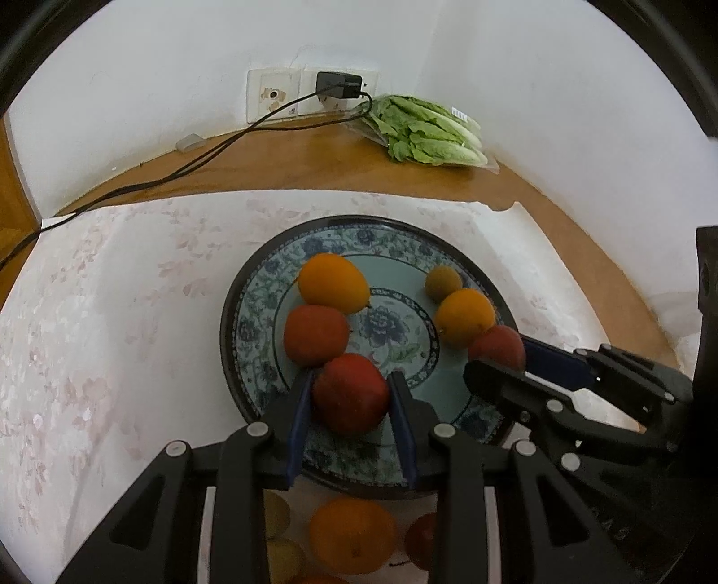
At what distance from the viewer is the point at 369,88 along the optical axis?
0.411 m

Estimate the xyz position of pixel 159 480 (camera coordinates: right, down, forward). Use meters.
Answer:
(-0.051, 0.048, 0.051)

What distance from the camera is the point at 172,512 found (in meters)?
0.041

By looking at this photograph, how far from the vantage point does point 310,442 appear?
10.8cm

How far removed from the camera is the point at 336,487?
0.091 m

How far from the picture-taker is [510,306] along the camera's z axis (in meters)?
0.192

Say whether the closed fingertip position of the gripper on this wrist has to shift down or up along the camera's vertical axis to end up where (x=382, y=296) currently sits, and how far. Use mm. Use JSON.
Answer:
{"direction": "up", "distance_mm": 41}

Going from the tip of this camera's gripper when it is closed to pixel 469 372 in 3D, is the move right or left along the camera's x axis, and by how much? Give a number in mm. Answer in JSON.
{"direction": "right", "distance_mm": 57}

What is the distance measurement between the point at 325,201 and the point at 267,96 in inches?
9.81

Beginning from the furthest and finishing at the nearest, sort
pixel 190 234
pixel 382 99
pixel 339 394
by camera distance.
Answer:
1. pixel 382 99
2. pixel 190 234
3. pixel 339 394

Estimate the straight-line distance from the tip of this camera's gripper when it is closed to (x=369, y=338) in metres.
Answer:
0.030

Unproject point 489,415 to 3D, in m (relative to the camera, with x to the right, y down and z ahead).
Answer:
(0.078, 0.060, 0.128)

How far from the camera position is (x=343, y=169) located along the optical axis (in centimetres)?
28.3

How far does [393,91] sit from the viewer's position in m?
0.453

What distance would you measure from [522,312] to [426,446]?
171mm

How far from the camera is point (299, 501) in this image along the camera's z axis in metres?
0.100

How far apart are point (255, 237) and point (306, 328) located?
105 mm

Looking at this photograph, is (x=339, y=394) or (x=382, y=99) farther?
(x=382, y=99)

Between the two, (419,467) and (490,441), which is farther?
(490,441)

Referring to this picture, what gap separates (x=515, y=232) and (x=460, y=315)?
0.664 ft

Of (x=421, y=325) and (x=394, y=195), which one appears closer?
(x=421, y=325)

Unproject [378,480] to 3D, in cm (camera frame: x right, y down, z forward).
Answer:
(1.3, 7.3, 10.0)

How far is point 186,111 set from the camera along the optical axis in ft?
0.811

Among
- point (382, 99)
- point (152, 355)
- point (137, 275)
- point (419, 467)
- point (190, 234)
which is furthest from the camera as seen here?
point (382, 99)

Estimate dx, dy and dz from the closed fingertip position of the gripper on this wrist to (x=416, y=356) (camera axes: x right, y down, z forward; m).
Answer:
(0.040, -0.007, 0.020)

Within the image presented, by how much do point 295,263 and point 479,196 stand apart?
0.282 meters

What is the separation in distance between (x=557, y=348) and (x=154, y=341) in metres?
0.220
